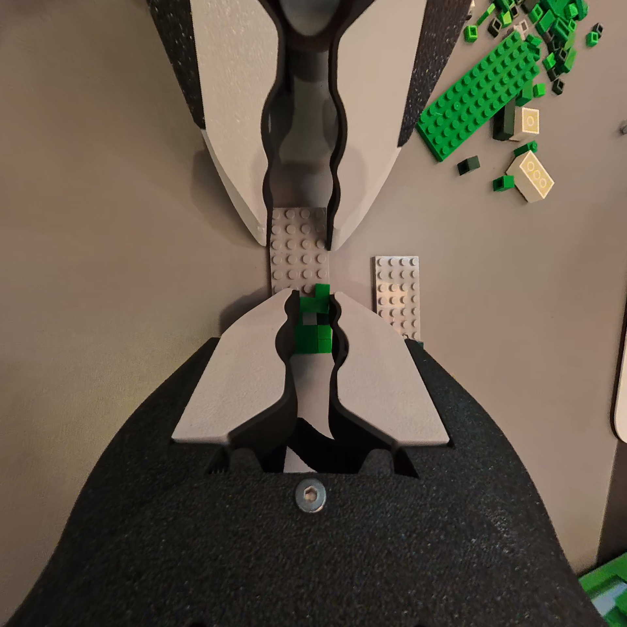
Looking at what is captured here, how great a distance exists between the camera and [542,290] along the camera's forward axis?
21.1 cm

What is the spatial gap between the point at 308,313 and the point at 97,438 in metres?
0.12

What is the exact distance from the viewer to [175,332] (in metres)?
0.14

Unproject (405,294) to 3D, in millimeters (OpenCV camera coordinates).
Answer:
(60, -12, 172)

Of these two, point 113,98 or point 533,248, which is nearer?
point 113,98

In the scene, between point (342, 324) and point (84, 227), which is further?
point (84, 227)

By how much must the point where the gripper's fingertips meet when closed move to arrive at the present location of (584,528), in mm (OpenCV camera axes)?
(247, 206, 97)

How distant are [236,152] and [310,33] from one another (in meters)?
0.06

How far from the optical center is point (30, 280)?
117 millimetres

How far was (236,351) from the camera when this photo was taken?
0.290 feet

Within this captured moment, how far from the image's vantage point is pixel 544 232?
20.8 centimetres

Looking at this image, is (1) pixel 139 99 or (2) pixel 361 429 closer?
(2) pixel 361 429

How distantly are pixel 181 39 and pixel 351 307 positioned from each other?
106mm

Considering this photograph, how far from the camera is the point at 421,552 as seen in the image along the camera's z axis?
1.68 inches

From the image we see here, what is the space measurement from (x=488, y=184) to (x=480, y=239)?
0.04 metres

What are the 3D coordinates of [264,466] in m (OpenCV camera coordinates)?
(-0.028, 0.088, 0.151)

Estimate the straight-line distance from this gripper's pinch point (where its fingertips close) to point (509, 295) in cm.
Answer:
16.1

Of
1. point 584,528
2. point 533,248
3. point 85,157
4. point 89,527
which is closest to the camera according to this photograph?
point 89,527

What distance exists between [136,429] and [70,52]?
0.17m

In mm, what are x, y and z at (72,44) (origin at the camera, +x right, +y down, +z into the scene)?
(-108, -120, 117)

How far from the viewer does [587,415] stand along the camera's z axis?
23.4 cm

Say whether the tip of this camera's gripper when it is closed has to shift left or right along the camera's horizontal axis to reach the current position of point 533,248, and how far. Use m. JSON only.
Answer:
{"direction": "right", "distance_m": 0.172}

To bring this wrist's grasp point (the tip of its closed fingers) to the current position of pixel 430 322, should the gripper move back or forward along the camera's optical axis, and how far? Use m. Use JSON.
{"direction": "forward", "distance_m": 0.038}

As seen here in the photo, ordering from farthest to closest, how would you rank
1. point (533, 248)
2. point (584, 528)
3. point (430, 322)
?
point (584, 528), point (533, 248), point (430, 322)

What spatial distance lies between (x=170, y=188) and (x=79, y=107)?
0.05 metres

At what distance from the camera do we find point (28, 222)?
4.57 inches

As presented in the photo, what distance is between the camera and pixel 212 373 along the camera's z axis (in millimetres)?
80
